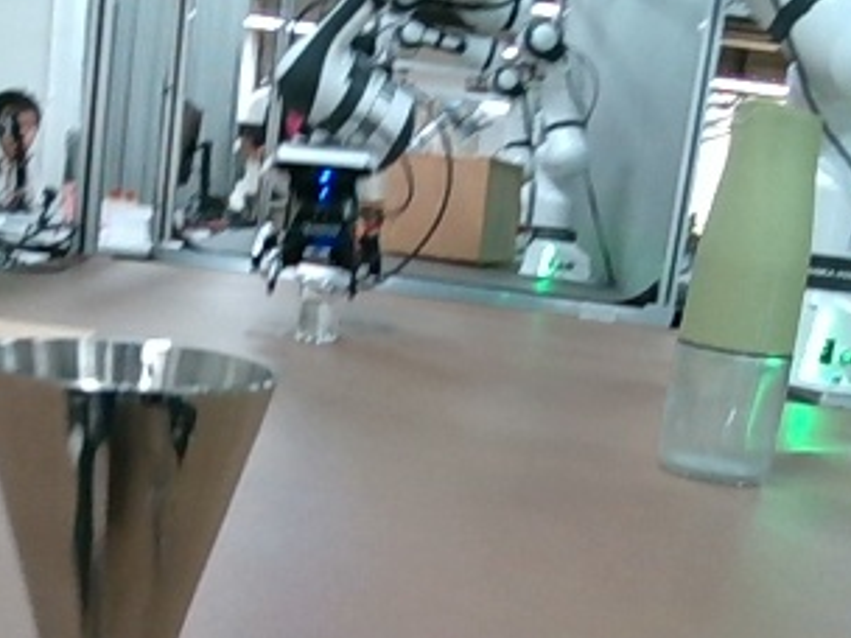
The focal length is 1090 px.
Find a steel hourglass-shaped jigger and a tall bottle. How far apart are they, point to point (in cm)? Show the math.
Steel hourglass-shaped jigger: pixel (118, 435), depth ≈ 15.1 cm
Tall bottle: pixel (740, 323), depth ≈ 66.2 cm
Offset across the image ≈ 29.3 cm
Depth offset = 66.2 − 15.1 = 51.1 cm
Total distance = √(offset across the image² + depth offset²) = √(29.3² + 51.1²) = 58.9 cm
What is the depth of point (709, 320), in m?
0.676
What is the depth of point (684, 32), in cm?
262.7
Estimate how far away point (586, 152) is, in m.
3.033
